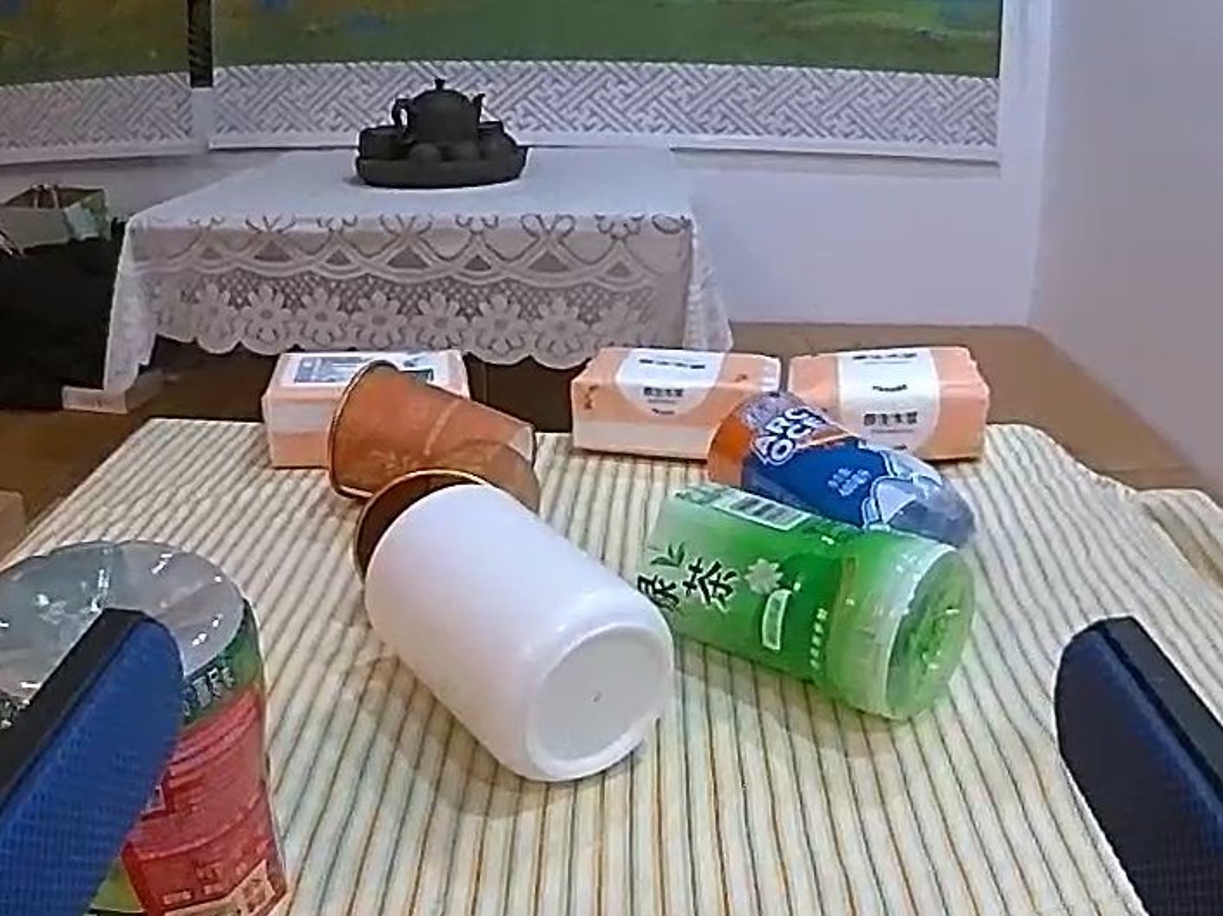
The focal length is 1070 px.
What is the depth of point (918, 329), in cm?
201.6
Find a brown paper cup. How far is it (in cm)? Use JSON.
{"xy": [394, 423], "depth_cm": 51.1}
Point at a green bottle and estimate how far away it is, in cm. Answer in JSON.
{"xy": [846, 610], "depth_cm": 35.5}
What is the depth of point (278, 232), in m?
1.268
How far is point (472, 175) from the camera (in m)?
1.470
